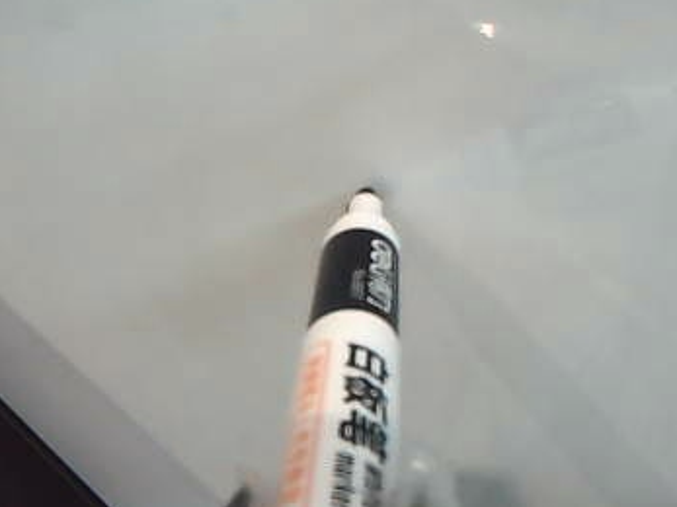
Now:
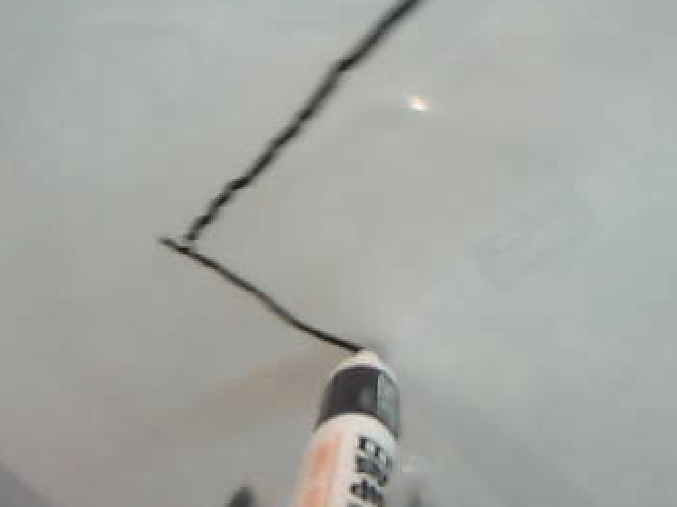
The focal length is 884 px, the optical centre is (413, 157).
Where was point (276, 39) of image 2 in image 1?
[500, 5]
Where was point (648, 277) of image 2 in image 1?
out of view
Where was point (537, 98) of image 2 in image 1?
out of view
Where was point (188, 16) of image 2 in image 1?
out of view
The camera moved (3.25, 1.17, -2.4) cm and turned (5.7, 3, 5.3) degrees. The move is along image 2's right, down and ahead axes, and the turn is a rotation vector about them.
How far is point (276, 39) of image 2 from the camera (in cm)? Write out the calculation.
Same point in image 1: (500, 5)
Lens distortion: small
Without the rotation = (500, 5) rotated by (-5.7, -3, -5.3) degrees = (443, 89)
Disparity in x = 443 - 276 = 167 px
Pixels from centre = 443 - 413 = 30 px
Depth = (focal length * move right - pixels from centre * move ahead) / disparity = (884 * 3.25 - 30 * (-2.4)) / 167 = (2873 - (-72)) / 167 = 2945 / 167 = 17.6 cm
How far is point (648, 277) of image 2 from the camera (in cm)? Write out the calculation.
Same point in image 1: out of view, so can't triangulate
Estimated depth ~ 14.9 cm
